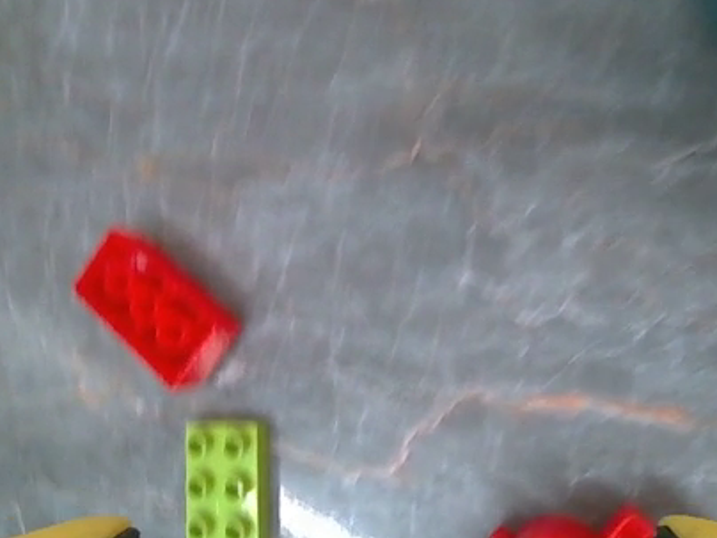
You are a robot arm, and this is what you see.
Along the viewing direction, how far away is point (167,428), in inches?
11.4
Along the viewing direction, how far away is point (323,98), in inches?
11.0
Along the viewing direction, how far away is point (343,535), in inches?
10.2
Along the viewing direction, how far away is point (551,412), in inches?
9.4
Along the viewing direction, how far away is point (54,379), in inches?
12.3
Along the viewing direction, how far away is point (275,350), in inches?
10.9
